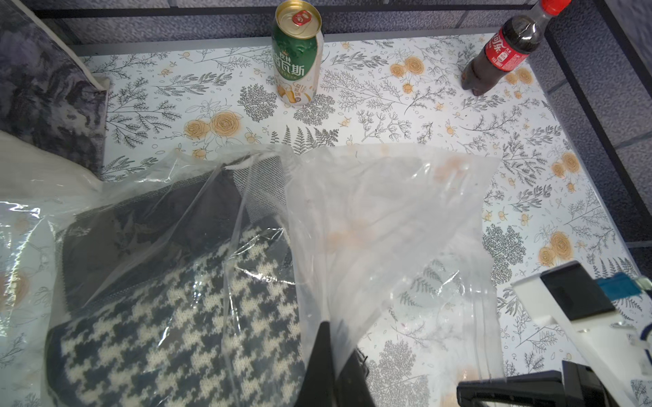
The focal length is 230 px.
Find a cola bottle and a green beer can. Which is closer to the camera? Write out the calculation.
Cola bottle: at (514, 41), depth ~ 35.0 cm
Green beer can: at (297, 38), depth ~ 26.1 cm
Comparison: 26.1 < 35.0
Answer: green beer can
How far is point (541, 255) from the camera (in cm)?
38.7
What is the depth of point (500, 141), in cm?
43.4
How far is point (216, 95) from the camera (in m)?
0.35
